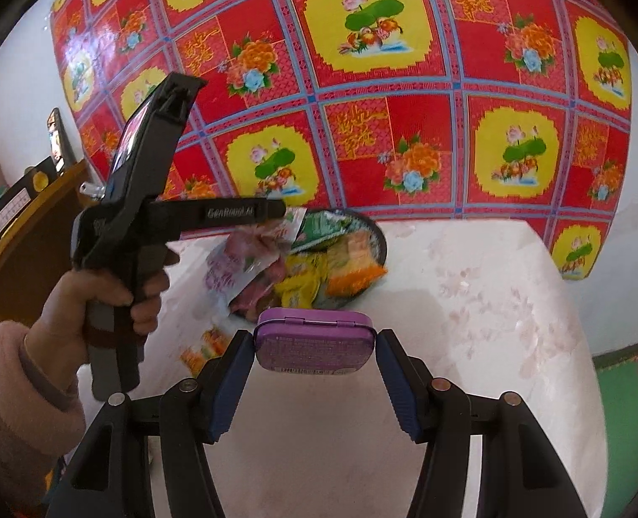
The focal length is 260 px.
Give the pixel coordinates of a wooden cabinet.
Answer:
[26, 220]

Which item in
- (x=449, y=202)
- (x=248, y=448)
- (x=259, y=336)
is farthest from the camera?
(x=449, y=202)

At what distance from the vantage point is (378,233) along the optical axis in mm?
256

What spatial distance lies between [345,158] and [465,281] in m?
0.18

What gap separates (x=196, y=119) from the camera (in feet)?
0.86

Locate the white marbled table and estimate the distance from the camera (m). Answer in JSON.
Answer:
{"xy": [462, 304], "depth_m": 0.183}

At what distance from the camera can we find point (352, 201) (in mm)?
305

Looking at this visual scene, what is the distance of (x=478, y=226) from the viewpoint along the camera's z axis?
0.25m

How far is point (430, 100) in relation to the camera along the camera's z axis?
201 millimetres

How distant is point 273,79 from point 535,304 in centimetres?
32.5

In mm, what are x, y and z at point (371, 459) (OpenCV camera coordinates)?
(32, 121, 118)

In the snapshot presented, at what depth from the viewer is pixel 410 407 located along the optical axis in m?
0.07

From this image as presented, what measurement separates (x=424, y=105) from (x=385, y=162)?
7.8 centimetres

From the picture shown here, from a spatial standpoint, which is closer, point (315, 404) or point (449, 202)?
point (315, 404)

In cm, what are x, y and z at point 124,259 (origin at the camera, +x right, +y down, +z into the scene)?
(-11.2, -0.1, 11.8)

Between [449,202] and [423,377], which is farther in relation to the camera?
[449,202]

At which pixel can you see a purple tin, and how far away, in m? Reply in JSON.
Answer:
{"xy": [313, 343], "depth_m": 0.109}

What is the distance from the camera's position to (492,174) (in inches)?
9.12

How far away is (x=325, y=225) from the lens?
0.25m

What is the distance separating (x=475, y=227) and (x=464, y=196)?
40 mm

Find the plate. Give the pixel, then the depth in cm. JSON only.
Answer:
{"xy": [380, 242], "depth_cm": 24.6}
